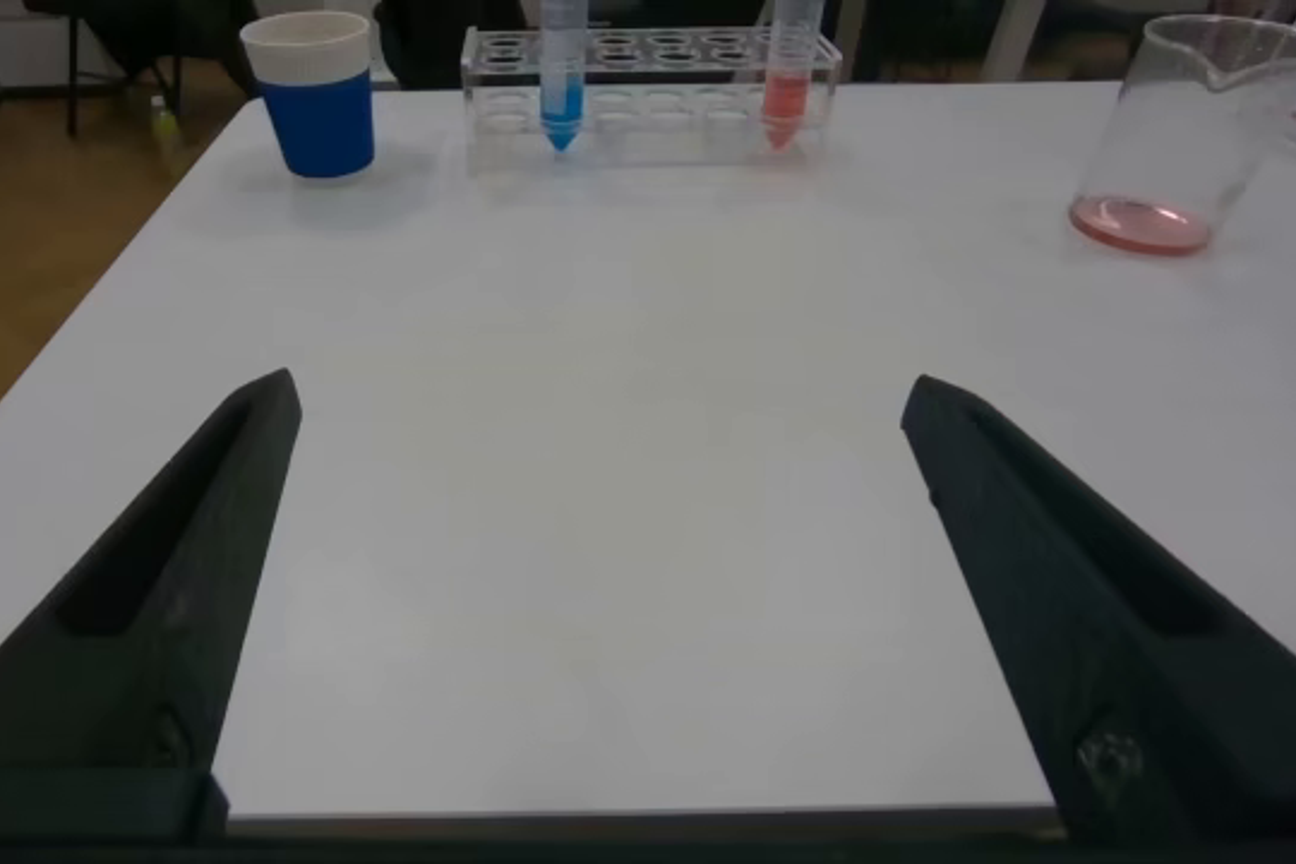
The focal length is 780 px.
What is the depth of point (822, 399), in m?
0.343
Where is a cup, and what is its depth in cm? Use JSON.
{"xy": [306, 46], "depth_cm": 44.1}
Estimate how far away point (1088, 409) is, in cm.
33.7
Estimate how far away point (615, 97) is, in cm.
59.1
